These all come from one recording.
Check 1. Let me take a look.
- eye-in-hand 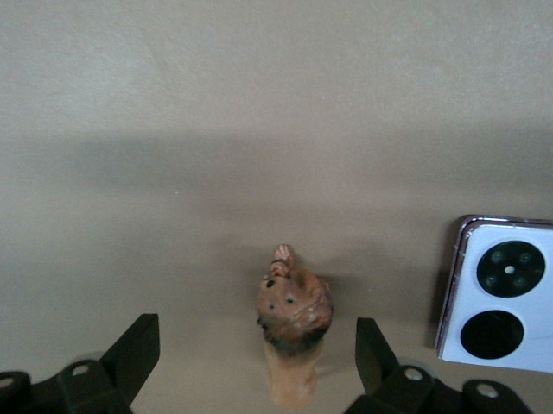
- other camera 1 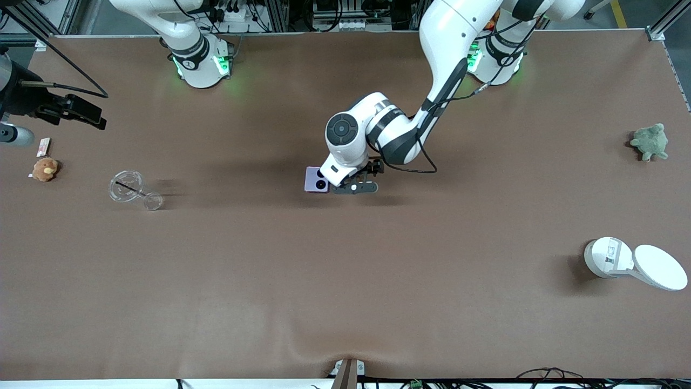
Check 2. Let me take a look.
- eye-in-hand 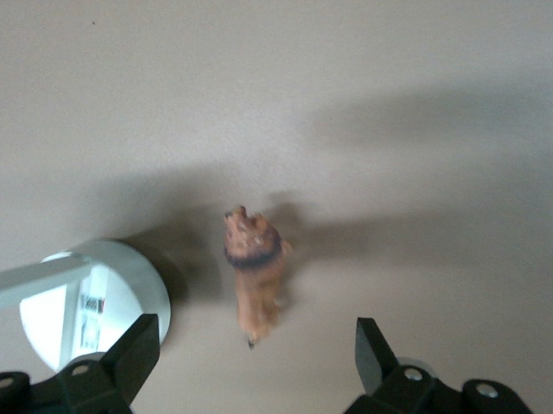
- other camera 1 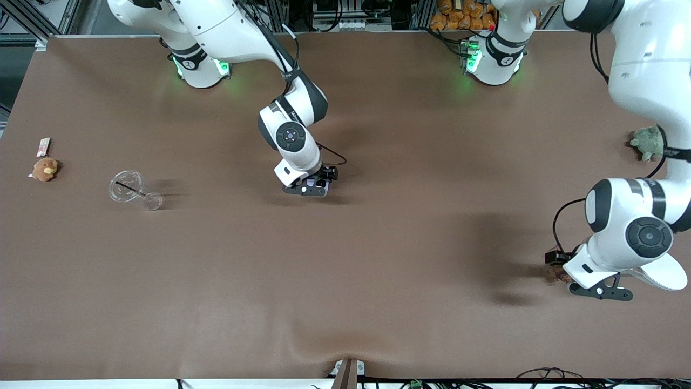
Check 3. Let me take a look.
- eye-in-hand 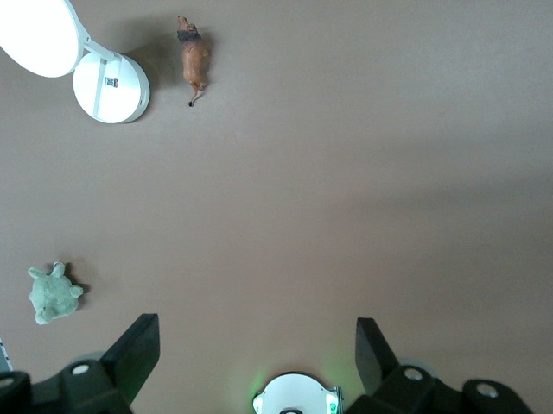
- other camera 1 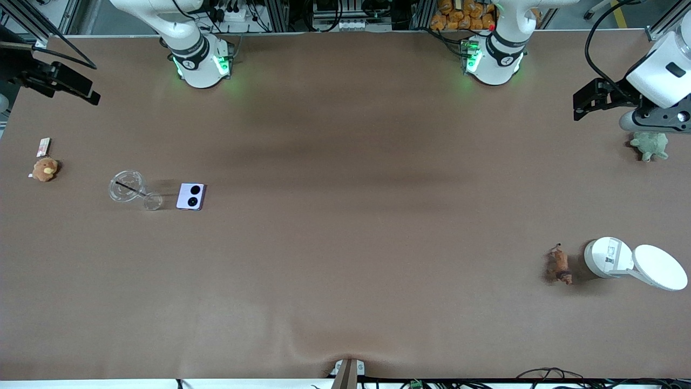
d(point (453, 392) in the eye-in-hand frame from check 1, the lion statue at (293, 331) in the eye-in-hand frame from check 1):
57 millimeters
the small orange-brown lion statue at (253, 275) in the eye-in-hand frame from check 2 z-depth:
199 millimeters
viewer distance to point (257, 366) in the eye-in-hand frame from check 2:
289 millimeters
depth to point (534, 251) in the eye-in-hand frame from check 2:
229 millimeters
